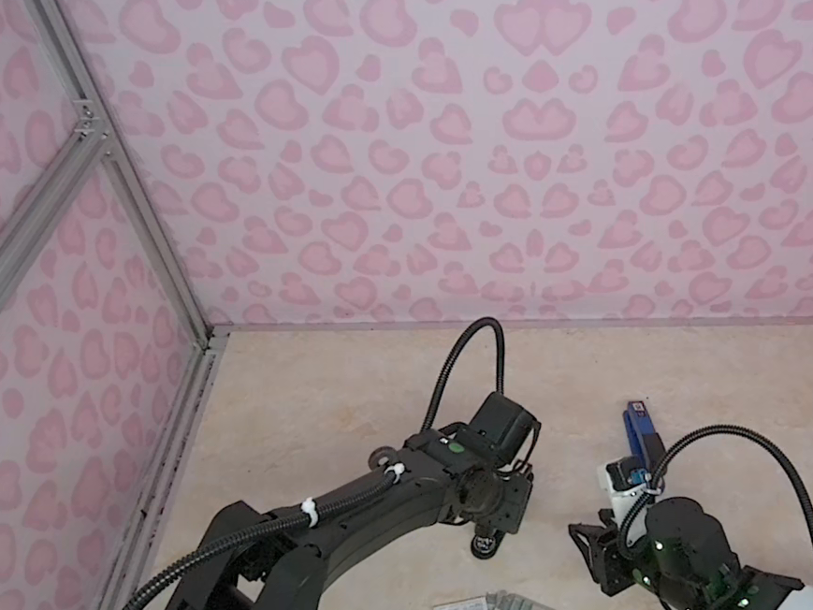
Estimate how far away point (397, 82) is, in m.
0.94
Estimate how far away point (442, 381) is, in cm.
72.9
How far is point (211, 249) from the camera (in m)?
1.13
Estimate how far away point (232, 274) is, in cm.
116.9
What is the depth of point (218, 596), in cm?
49.8
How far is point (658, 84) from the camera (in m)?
0.94
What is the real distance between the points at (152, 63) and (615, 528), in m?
0.83
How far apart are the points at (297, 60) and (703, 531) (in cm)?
76.6
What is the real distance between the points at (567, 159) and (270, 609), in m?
0.78
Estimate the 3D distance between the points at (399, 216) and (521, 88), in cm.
27.6
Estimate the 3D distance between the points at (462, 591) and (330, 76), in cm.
70.3
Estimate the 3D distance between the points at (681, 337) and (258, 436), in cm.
72.5
